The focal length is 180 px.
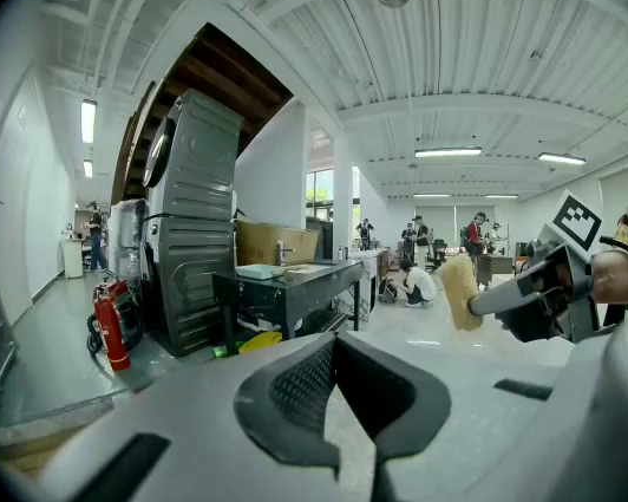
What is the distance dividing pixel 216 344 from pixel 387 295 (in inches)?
98.74

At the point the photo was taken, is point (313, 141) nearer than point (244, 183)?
No

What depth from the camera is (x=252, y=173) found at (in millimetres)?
2275

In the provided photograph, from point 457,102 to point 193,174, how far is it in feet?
9.338

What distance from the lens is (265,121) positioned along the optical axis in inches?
76.90

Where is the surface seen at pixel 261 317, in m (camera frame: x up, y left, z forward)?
(-0.270, 0.216, 0.701)

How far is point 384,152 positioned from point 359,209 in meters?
1.553

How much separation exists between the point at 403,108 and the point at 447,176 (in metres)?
3.005

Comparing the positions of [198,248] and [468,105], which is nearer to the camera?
[198,248]

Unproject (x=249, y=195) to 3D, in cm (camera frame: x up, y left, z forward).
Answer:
(74.2, 87.5, 229.7)

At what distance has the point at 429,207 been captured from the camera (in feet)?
13.880

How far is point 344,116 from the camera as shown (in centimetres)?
215.1

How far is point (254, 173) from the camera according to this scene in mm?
2251

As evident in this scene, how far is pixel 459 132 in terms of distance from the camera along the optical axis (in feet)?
6.947

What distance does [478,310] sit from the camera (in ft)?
0.490

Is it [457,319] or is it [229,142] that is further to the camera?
[229,142]

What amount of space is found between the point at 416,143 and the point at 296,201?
2708 mm

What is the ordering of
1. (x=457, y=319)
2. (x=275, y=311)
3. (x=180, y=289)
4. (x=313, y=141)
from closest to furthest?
(x=457, y=319)
(x=275, y=311)
(x=180, y=289)
(x=313, y=141)

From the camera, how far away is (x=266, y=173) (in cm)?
215.0

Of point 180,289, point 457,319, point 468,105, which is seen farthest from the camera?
point 468,105

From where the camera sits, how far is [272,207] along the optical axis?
2111 millimetres

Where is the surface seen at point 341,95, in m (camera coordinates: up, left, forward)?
(2.059, -0.325, 1.868)

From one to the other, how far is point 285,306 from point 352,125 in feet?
9.981
